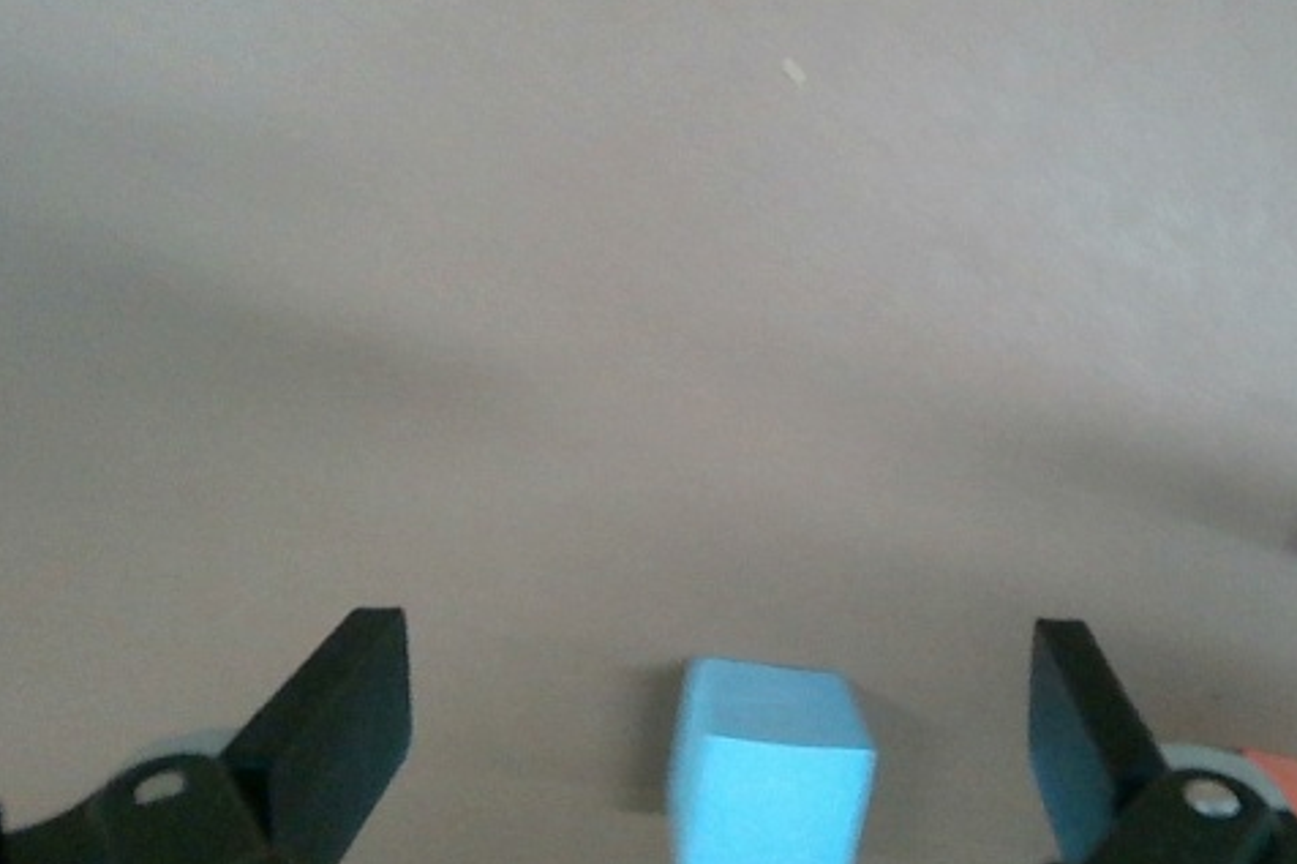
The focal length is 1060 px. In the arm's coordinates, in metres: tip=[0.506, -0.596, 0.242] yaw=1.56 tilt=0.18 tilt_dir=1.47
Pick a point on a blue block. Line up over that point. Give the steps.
Blue block: at (767, 780)
Going straight down, the gripper lands at: (648, 379)
Offset right in the image ≈ 0.033 m
Offset up in the image ≈ -0.130 m
Image right, in the arm's axes = (cos(yaw), sin(yaw)) = (cos(1.56), sin(1.56)) = (0.011, 1.000)
Image up, in the arm's axes = (-sin(yaw), cos(yaw)) = (-1.000, 0.011)
Move = offset right × image right + offset up × image up = 0.033 × (0.011, 1.000) + (-0.130) × (-1.000, 0.011) = (0.130, 0.032) m
New position = tip + move = (0.506, -0.596) + (0.130, 0.032) = (0.636, -0.564) m
Distance to move = √(0.130² + 0.032²) = 0.134 m
Lined up before moving (within 0.02 m)? 0.134 ≥ 0.02, so no
